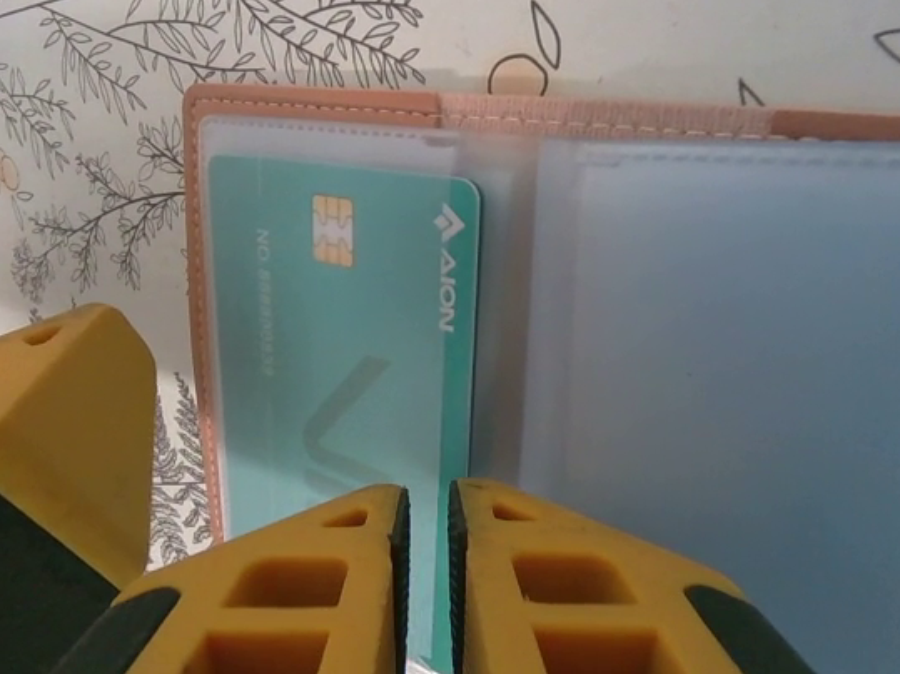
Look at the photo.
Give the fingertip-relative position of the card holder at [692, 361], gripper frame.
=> right 3.4 cm, then up 2.5 cm, then forward 0.2 cm
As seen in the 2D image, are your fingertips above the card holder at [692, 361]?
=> no
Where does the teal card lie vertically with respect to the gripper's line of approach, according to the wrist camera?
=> up 0.9 cm
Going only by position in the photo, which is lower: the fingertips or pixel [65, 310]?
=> the fingertips
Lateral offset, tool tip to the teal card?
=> left 1.5 cm
